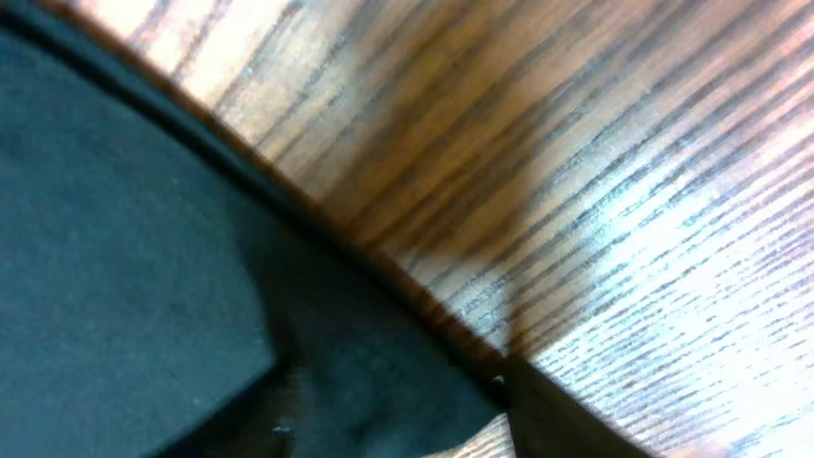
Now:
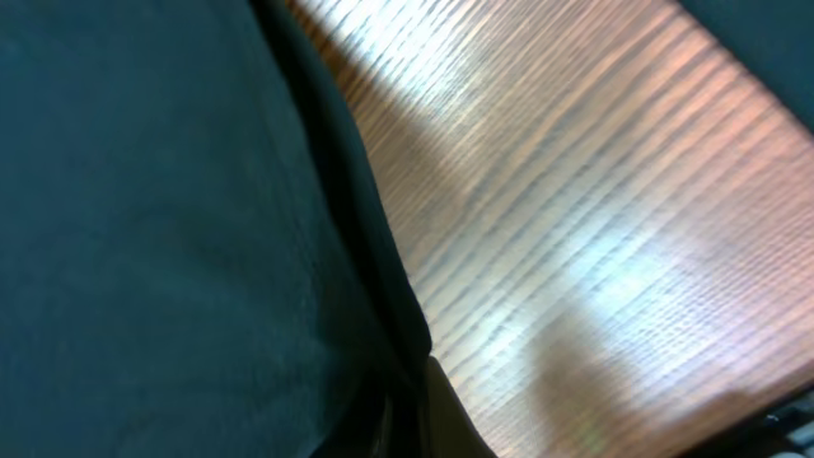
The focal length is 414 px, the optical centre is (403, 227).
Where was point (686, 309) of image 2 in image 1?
out of view
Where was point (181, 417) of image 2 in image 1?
out of view
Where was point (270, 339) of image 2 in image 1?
out of view
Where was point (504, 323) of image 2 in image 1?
out of view
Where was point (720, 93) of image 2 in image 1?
out of view
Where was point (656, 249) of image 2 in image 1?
out of view
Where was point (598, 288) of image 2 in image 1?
out of view
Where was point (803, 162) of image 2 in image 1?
out of view
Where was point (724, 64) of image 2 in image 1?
out of view
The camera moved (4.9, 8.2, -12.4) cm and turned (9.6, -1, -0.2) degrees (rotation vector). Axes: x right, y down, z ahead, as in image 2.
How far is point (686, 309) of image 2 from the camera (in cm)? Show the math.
Match in image 1: out of view, so can't triangulate
Depth: about 21.5 cm
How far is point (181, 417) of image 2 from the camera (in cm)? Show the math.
Match in image 1: out of view, so can't triangulate
Depth: about 25.0 cm
